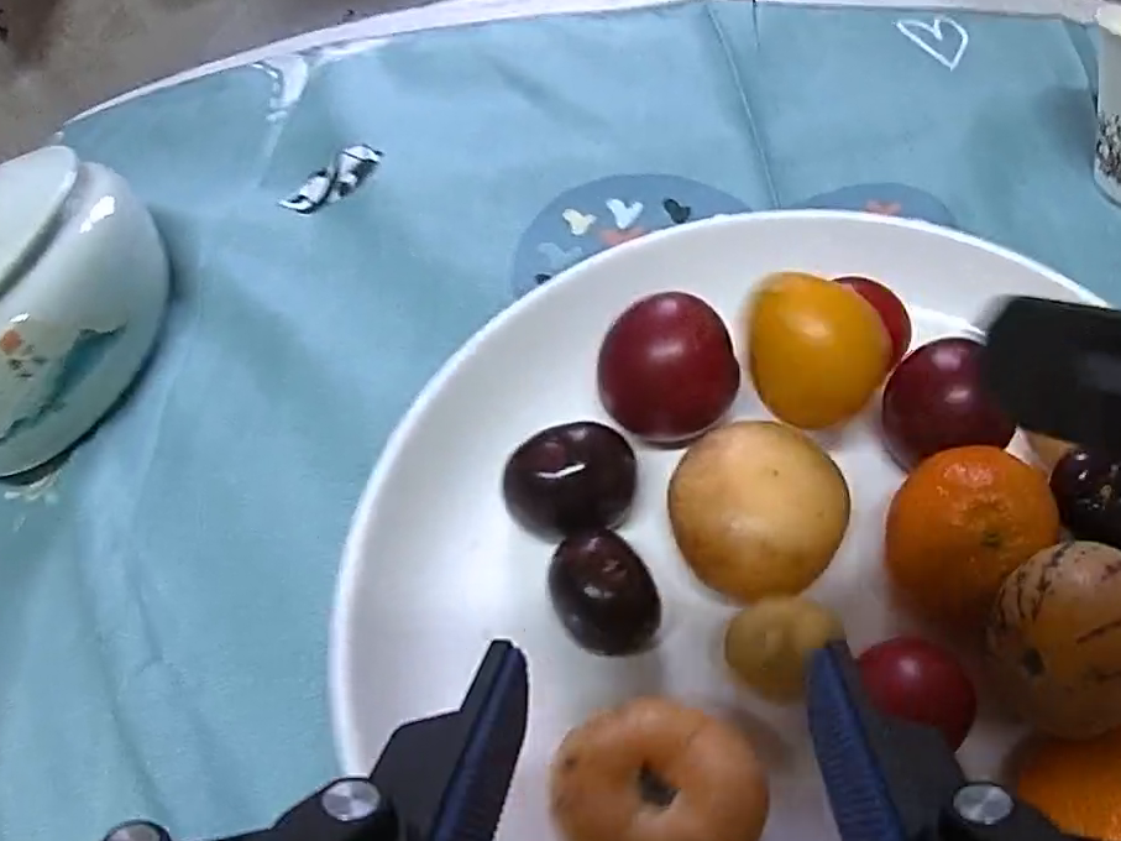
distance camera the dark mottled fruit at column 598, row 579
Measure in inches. 6.7
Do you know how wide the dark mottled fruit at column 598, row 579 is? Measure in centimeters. 2.3
